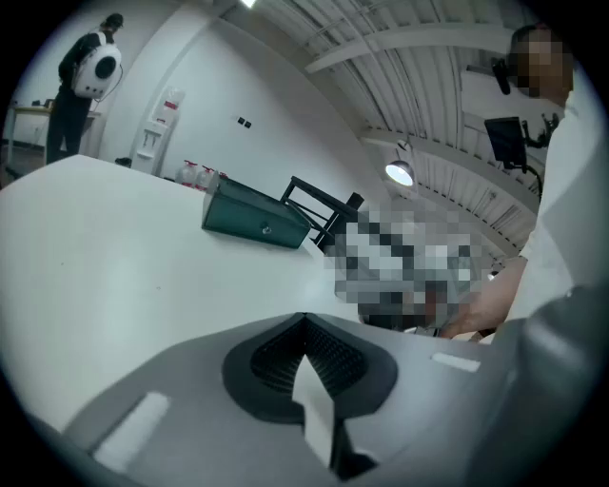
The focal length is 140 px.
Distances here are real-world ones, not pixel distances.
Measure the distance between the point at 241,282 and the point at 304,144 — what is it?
2.782 metres

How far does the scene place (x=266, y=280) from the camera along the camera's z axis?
0.229m

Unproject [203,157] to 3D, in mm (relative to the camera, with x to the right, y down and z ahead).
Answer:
(-1504, -1272, 1683)

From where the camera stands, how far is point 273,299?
0.203 metres

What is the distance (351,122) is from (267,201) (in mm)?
3286

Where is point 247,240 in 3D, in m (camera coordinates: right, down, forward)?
(-0.120, -0.006, 0.293)

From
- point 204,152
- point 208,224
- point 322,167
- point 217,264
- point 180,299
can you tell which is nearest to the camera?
point 180,299

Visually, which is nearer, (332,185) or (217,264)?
(217,264)

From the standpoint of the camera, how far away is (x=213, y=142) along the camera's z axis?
5.425ft

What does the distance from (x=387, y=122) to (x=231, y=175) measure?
9.720 feet

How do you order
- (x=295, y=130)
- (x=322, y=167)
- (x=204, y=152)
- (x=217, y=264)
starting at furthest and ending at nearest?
(x=322, y=167), (x=295, y=130), (x=204, y=152), (x=217, y=264)

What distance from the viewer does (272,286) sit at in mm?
224

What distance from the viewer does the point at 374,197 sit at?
369.2 centimetres

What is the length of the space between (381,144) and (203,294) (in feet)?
11.122

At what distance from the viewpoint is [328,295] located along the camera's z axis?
0.977 ft

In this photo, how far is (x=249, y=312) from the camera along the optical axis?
162 mm

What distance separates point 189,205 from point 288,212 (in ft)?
0.813

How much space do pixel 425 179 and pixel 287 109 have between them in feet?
10.937

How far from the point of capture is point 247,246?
27.4 centimetres

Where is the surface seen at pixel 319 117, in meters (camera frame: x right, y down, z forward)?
(0.268, -2.301, 2.129)

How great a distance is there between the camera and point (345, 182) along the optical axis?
3047 mm

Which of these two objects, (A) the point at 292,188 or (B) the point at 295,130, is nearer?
(A) the point at 292,188

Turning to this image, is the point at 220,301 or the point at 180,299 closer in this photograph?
the point at 180,299
